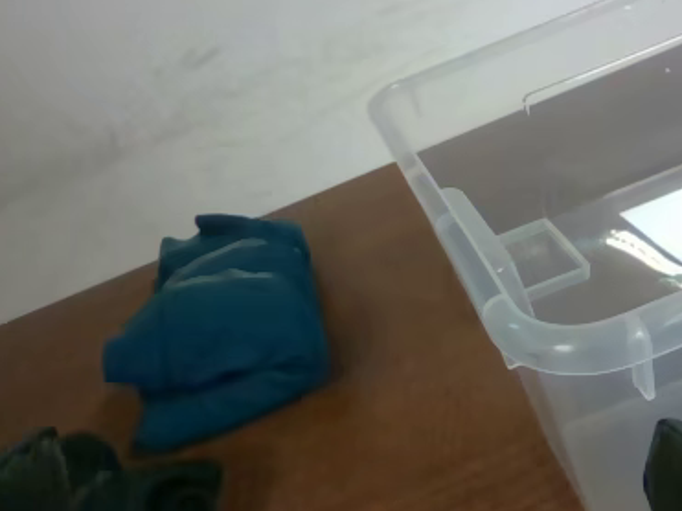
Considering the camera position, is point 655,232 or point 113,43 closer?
point 655,232

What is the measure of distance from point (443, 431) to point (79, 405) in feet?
0.998

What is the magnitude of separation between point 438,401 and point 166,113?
1.336ft

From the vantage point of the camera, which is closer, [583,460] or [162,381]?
[583,460]

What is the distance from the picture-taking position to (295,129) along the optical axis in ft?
2.003

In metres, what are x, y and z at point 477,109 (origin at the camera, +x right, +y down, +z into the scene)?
(0.088, -0.095, 0.381)

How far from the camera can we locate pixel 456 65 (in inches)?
14.45

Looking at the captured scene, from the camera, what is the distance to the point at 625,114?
15.62 inches

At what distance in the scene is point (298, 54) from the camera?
1.890ft

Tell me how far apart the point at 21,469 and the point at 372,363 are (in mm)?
307

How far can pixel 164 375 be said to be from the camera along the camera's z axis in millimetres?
367

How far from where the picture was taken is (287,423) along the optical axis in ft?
1.199

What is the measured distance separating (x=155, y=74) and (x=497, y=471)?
0.472 meters

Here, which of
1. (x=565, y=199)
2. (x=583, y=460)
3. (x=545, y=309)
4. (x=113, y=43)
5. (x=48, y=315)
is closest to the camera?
(x=583, y=460)

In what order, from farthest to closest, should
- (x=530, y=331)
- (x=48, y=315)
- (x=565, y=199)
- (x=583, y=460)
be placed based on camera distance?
1. (x=48, y=315)
2. (x=565, y=199)
3. (x=583, y=460)
4. (x=530, y=331)

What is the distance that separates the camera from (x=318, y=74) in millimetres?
587

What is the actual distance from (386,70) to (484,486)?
0.429 metres

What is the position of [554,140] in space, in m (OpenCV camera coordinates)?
(0.145, -0.078, 0.400)

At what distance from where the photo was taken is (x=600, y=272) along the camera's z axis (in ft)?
1.195

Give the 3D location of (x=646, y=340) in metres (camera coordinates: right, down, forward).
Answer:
(0.075, 0.021, 0.143)

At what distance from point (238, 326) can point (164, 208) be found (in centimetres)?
30.7

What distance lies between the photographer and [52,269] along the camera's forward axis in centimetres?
65.3
